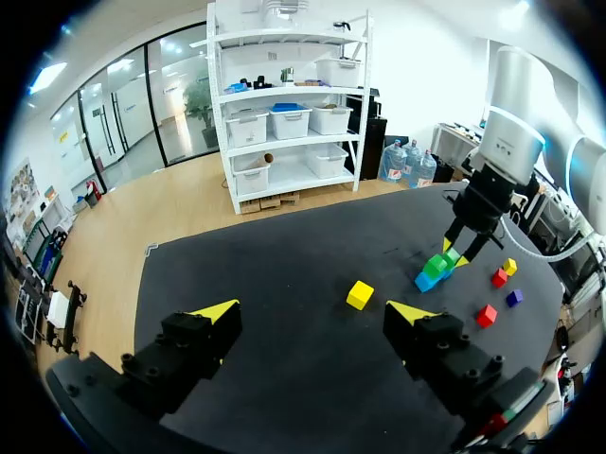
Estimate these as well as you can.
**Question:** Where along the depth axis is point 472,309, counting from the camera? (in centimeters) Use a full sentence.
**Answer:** From the viewpoint of this photo, point 472,309 is 27.3 cm away.

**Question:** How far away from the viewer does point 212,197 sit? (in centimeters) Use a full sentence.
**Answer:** In this image, the depth of point 212,197 is roughly 176.3 cm.

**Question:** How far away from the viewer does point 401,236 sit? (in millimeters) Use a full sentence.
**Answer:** Along the camera's viewing axis, point 401,236 is 418 mm out.

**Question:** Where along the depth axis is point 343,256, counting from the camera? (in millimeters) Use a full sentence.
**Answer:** In this image, the depth of point 343,256 is roughly 376 mm.

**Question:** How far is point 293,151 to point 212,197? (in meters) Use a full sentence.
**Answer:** Between point 293,151 and point 212,197, the distance is 0.909 m.

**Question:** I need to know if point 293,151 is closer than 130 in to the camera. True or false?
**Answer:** True.

